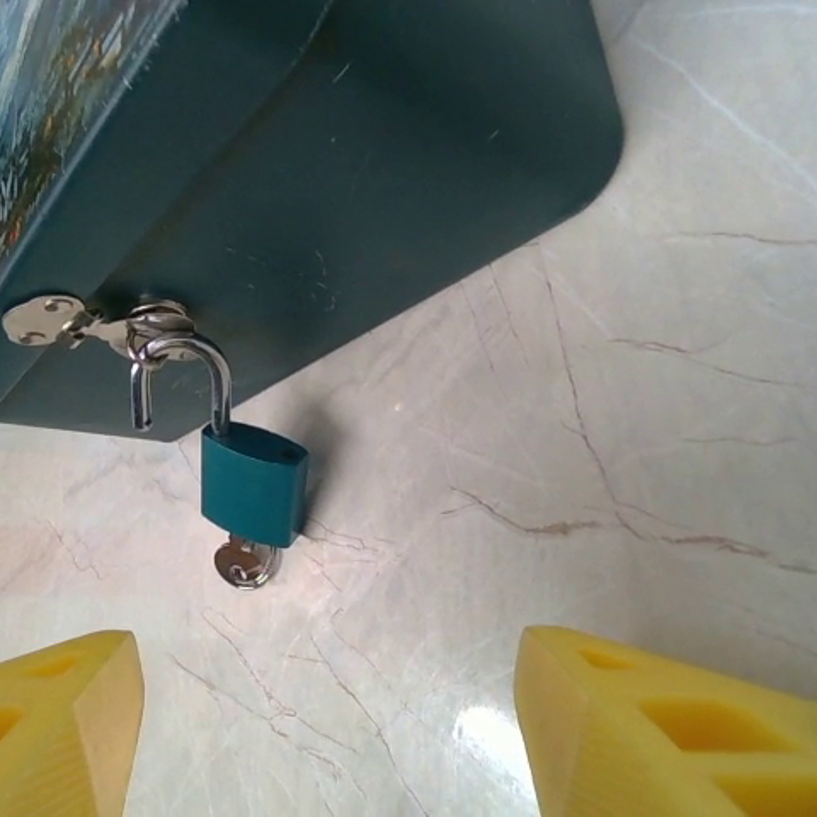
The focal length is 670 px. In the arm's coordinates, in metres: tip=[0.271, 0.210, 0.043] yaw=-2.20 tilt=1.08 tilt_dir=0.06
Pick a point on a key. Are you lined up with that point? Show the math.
Key: at (242, 564)
Spot straight below the gripper: (484, 651)
Gap right in the image ≈ -0.067 m
Gap up in the image ≈ 0.018 m
Image right, in the arm's axes = (cos(yaw), sin(yaw)) = (cos(-2.20), sin(-2.20)) = (-0.589, -0.808)
Image up, in the arm's axes = (-sin(yaw), cos(yaw)) = (0.808, -0.589)
Move = gap right · image right + gap up · image up = -0.067 · (-0.589, -0.808) + 0.018 · (0.808, -0.589) = (0.054, 0.044) m
Goal = tip + move = (0.271, 0.210) + (0.054, 0.044) = (0.325, 0.254) m
Distance to move = √(0.054² + 0.044²) = 0.070 m
Lined up (within 0.02 m)? 0.070 ≥ 0.02, so no
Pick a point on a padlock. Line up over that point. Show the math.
Padlock: at (256, 485)
Spot straight below the gripper: (484, 651)
Gap right in the image ≈ -0.044 m
Gap up in the image ≈ 0.033 m
Image right, in the arm's axes = (cos(yaw), sin(yaw)) = (cos(-2.20), sin(-2.20)) = (-0.589, -0.808)
Image up, in the arm's axes = (-sin(yaw), cos(yaw)) = (0.808, -0.589)
Move = gap right · image right + gap up · image up = -0.044 · (-0.589, -0.808) + 0.033 · (0.808, -0.589) = (0.053, 0.016) m
Goal = tip + move = (0.271, 0.210) + (0.053, 0.016) = (0.324, 0.226) m
Distance to move = √(0.053² + 0.016²) = 0.055 m
Already lined up (within 0.02 m)? 0.055 ≥ 0.02, so no
